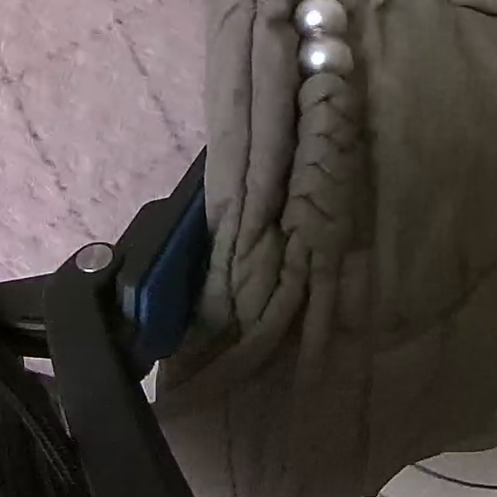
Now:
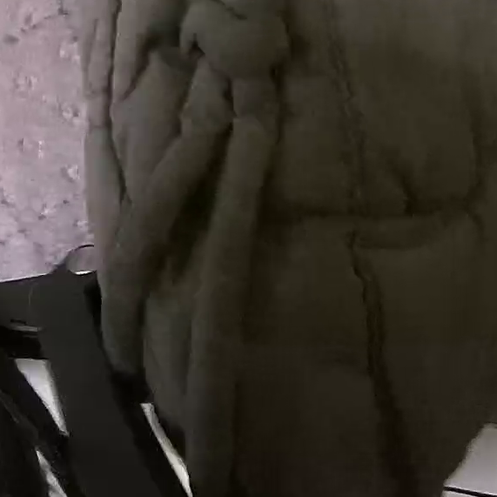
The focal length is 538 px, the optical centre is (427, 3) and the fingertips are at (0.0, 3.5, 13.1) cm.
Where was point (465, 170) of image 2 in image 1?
[493, 261]
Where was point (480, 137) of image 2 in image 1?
out of view
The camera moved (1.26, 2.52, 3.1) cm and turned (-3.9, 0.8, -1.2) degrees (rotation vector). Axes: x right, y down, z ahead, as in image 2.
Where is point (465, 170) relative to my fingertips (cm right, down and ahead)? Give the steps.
Match in image 1: (493, 261)
Lens distortion: too large to triangulate
Estimated depth: about 12.1 cm
Right of the camera: about 0.9 cm
Down from the camera: about 3.9 cm
Offset = (right, down, depth) - fingertips = (0.9, 3.9, 12.1) - (0.0, 3.5, 13.1) = (0.9, 0.4, -1.0) cm
Between the fingers? yes
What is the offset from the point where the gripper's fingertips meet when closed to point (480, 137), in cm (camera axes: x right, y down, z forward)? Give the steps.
Match in image 1: out of view, so can't triangulate
Estimated depth: about 13.0 cm
Right of the camera = (x - centre x) * depth / focal length = (480 - 427) * 13.0 / 538 = 1.3 cm
Down from the camera = (y - centre y) * depth / focal length = (137 - 3) * 13.0 / 538 = 3.2 cm
Offset = (right, down, depth) - fingertips = (1.3, 3.2, 13.0) - (0.0, 3.5, 13.1) = (1.3, -0.3, -0.1) cm
Between the fingers? yes
